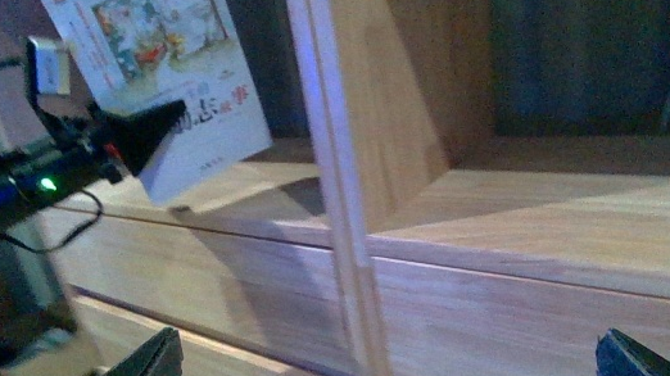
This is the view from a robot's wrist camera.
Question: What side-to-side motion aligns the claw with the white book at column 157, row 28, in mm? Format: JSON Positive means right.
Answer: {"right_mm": -168}

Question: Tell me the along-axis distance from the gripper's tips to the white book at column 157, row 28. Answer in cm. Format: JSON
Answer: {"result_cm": 38.3}

